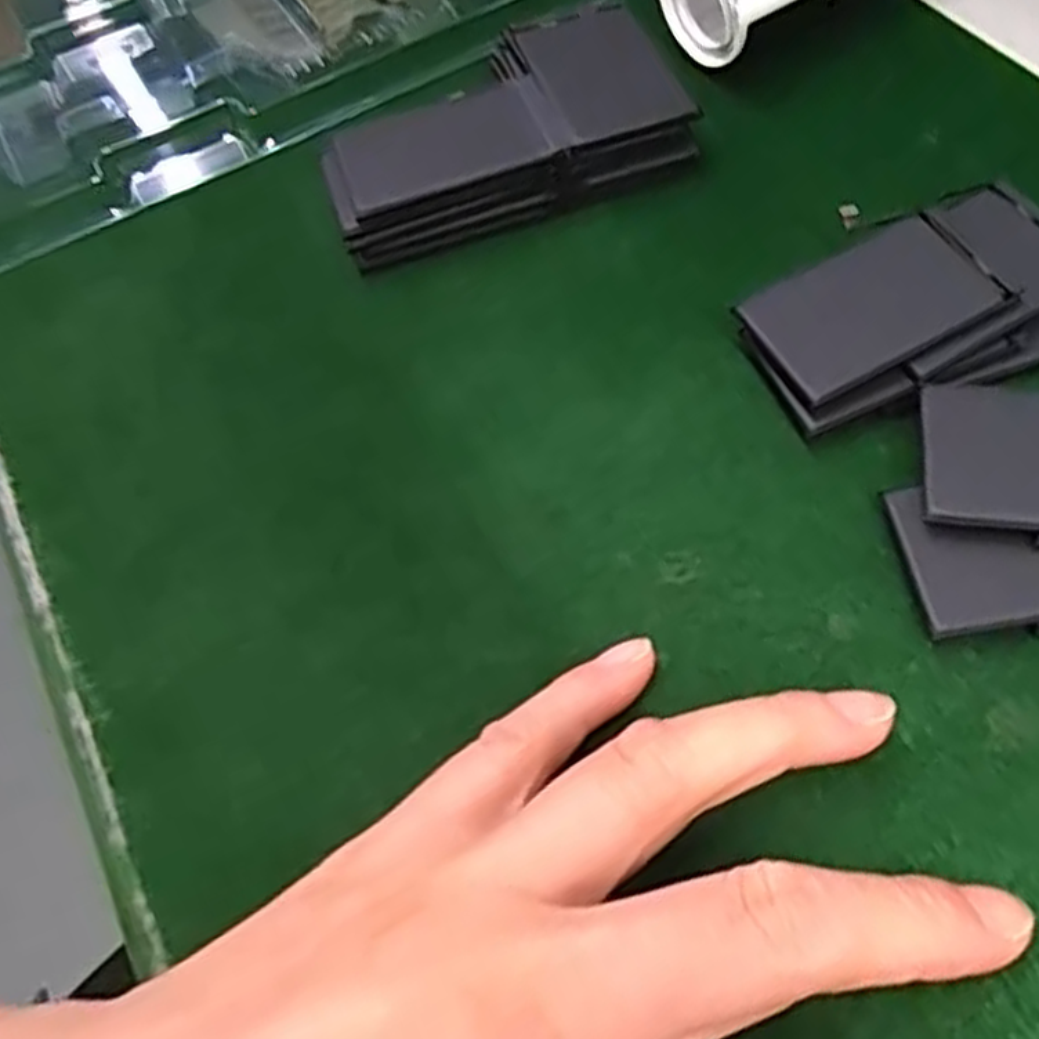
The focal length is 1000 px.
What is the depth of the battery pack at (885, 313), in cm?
23.3
